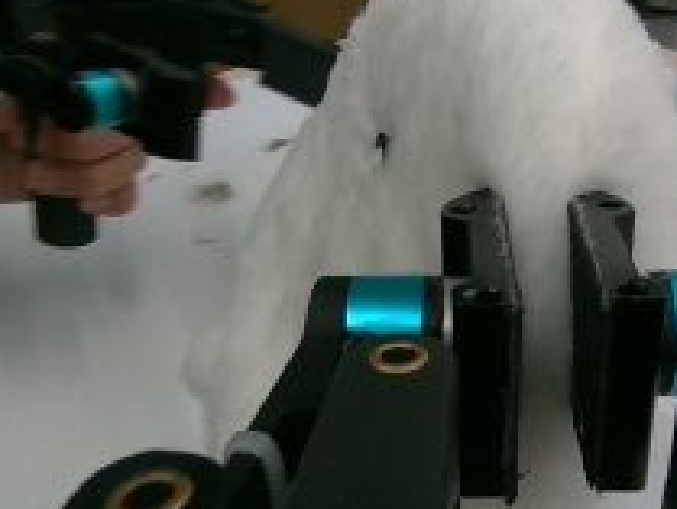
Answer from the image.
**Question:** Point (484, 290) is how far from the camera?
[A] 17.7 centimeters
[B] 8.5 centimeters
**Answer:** B

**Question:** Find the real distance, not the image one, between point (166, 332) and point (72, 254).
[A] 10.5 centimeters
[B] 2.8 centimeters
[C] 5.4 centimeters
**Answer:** A

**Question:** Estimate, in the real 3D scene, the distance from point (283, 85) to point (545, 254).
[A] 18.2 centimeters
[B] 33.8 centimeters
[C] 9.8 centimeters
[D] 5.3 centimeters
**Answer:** A

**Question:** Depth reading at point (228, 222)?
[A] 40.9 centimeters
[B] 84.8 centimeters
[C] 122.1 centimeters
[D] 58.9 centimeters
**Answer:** A

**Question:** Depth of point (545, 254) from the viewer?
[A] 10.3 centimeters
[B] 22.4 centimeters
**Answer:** A

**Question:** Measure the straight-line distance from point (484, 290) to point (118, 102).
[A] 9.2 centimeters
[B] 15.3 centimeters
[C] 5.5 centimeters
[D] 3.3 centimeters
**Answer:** B

